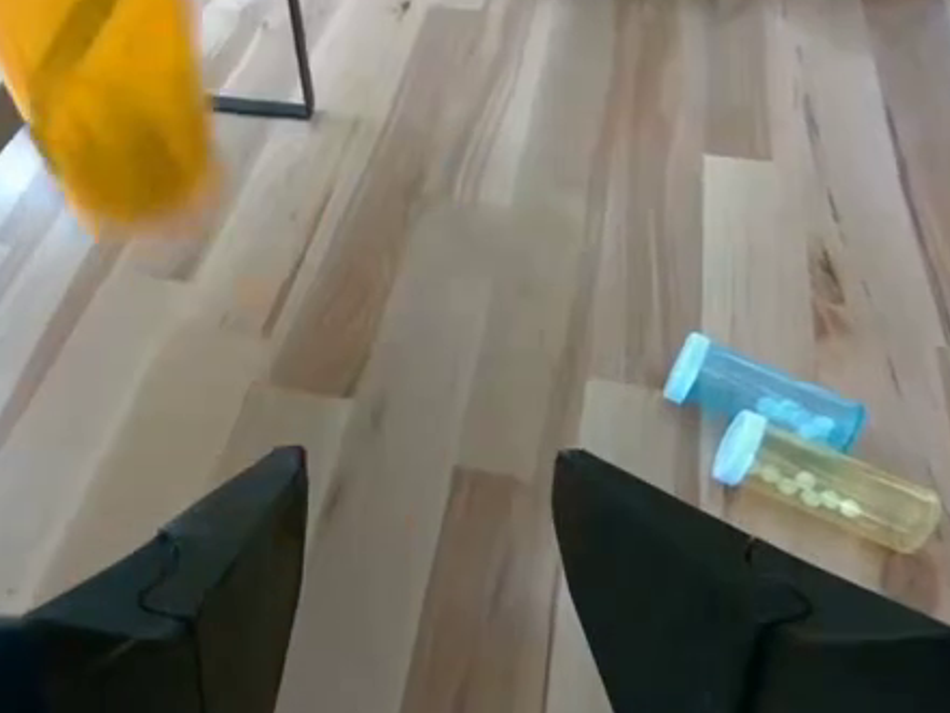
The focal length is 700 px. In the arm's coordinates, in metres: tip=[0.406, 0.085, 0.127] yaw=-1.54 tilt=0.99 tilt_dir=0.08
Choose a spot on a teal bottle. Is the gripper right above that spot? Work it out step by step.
Teal bottle: at (763, 399)
Spot straight below the gripper: (450, 677)
Error right in the picture: about 0.117 m
Error up in the picture: about 0.085 m
Picture right, in the arm's axes = (cos(yaw), sin(yaw)) = (cos(-1.54), sin(-1.54)) = (0.031, -1.000)
Picture up, in the arm's axes = (-sin(yaw), cos(yaw)) = (1.000, 0.031)
Move = error right * picture right + error up * picture up = 0.117 * (0.031, -1.000) + 0.085 * (1.000, 0.031) = (0.089, -0.114) m
Target = tip + move = (0.406, 0.085) + (0.089, -0.114) = (0.495, -0.029) m
Length of the move = sqrt(0.089^2 + (-0.114)^2) = 0.145 m
Lined up (within 0.02 m)? 0.145 >= 0.02, so no
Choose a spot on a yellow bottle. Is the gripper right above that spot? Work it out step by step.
Yellow bottle: at (826, 496)
Spot straight below the gripper: (450, 677)
Error right in the picture: about 0.131 m
Error up in the picture: about 0.053 m
Picture right, in the arm's axes = (cos(yaw), sin(yaw)) = (cos(-1.54), sin(-1.54)) = (0.031, -1.000)
Picture up, in the arm's axes = (-sin(yaw), cos(yaw)) = (1.000, 0.031)
Move = error right * picture right + error up * picture up = 0.131 * (0.031, -1.000) + 0.053 * (1.000, 0.031) = (0.057, -0.129) m
Target = tip + move = (0.406, 0.085) + (0.057, -0.129) = (0.463, -0.044) m
Length of the move = sqrt(0.057^2 + (-0.129)^2) = 0.141 m
Lined up (within 0.02 m)? 0.141 >= 0.02, so no
